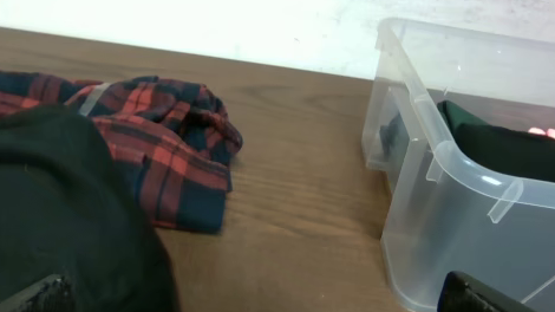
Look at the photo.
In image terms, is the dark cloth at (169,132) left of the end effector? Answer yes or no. Yes
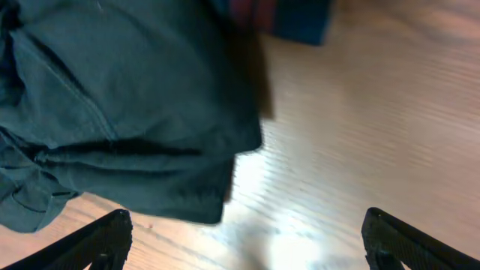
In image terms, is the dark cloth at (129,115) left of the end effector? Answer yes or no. Yes
